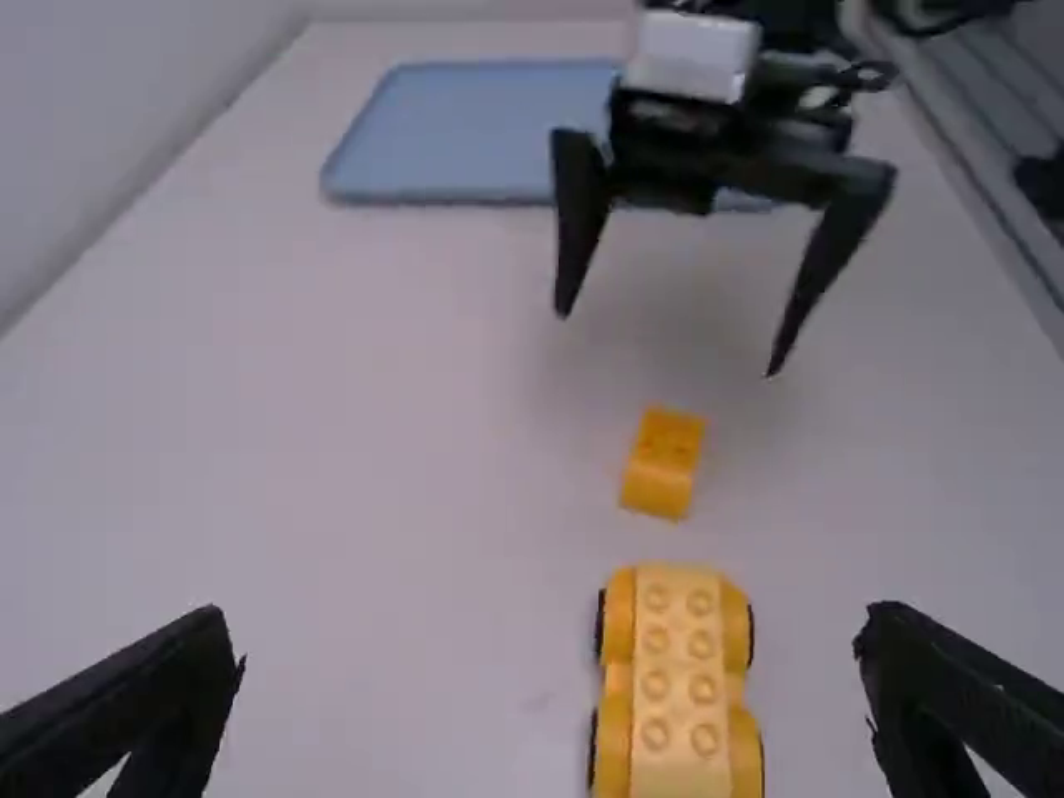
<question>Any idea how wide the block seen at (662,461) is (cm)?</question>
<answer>3.1 cm.</answer>
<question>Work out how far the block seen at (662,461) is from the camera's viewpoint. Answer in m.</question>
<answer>0.308 m.</answer>
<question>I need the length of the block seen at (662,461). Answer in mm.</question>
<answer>54 mm.</answer>
